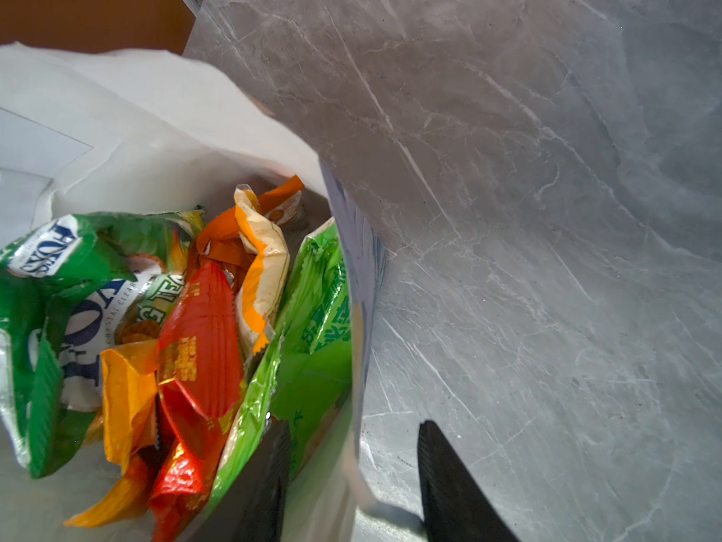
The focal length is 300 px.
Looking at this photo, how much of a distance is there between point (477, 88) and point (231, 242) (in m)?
0.336

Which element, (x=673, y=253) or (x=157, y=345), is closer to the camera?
(x=157, y=345)

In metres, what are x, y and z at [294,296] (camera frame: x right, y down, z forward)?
(-0.030, 0.011, 0.137)

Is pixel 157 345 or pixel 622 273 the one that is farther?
pixel 622 273

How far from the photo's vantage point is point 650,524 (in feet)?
0.814

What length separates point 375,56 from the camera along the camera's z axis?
40.0 centimetres

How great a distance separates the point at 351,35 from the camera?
0.418 meters

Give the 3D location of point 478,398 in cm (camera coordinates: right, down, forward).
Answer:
(11.1, 11.2, 29.4)

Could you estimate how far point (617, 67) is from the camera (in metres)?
0.318

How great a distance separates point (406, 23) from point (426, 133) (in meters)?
0.157

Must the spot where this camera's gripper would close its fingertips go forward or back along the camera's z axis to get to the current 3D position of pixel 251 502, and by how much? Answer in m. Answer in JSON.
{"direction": "back", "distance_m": 0.032}

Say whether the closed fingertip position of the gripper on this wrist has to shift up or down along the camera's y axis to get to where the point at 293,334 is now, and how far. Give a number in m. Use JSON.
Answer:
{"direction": "up", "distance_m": 0.022}

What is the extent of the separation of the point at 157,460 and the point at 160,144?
0.461 feet

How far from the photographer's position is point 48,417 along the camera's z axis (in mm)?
117

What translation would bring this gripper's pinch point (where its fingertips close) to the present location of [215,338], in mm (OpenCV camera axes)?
(-57, -24, 25)

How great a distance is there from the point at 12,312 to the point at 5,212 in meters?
0.058

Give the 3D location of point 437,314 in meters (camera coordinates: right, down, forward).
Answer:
(0.079, 0.041, 0.318)

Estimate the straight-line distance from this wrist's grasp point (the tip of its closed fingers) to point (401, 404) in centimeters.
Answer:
23.2

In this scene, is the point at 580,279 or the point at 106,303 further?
the point at 580,279

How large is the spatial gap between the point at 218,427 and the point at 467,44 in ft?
1.460

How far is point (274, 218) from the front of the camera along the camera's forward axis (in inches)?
7.01

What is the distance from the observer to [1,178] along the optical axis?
0.432ft

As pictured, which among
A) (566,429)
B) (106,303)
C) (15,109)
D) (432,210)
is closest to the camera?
(15,109)

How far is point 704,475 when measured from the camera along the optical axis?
24.5cm

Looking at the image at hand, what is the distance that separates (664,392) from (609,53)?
315mm

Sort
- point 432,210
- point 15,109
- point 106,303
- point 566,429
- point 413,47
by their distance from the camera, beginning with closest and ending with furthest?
point 15,109, point 106,303, point 566,429, point 432,210, point 413,47

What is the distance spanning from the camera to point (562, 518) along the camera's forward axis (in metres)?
0.262
